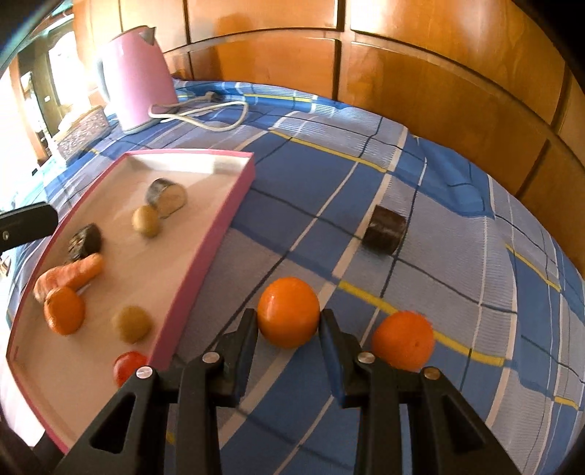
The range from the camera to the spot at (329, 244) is 178 millimeters.
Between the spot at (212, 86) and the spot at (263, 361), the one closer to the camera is the spot at (263, 361).
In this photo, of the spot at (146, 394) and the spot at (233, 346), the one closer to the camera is the spot at (146, 394).
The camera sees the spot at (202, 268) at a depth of 145 millimeters.
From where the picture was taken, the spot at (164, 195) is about 169 millimeters away.
